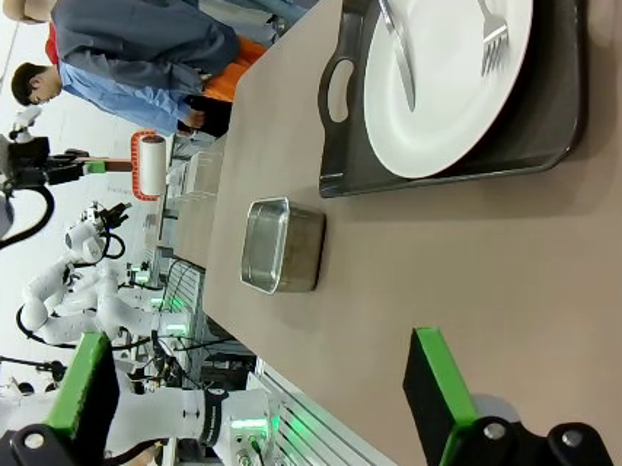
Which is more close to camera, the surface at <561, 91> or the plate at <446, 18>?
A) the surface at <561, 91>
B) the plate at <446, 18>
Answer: A
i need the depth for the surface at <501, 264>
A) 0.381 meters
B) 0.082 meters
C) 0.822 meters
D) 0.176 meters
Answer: A
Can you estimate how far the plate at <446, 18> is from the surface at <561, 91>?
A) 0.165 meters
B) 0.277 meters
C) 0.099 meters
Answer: A
